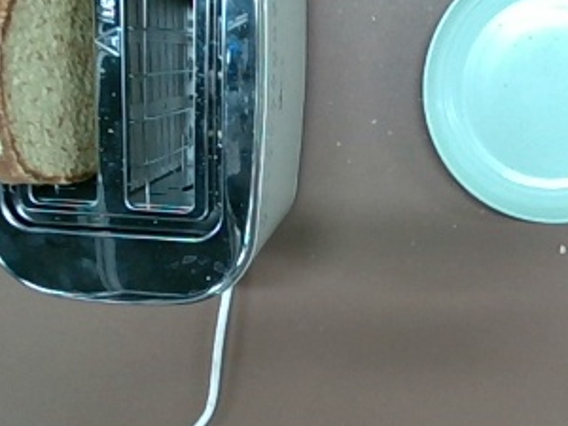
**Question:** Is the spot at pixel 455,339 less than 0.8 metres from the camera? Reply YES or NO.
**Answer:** YES

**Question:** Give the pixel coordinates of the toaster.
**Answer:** 271,38

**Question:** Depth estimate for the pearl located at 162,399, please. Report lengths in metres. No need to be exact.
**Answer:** no pearl in view

